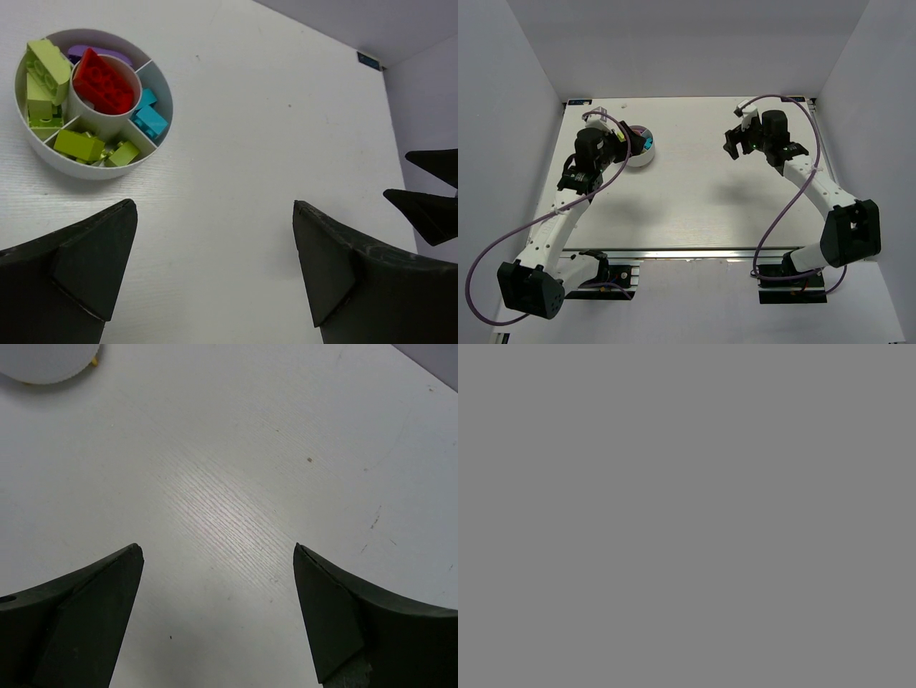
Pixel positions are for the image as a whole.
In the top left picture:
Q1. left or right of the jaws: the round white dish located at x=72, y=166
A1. Left.

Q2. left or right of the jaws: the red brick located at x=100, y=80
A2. Left.

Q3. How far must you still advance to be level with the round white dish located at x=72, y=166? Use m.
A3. 0.09 metres.

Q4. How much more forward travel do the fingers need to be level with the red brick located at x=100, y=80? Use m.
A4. 0.14 metres.

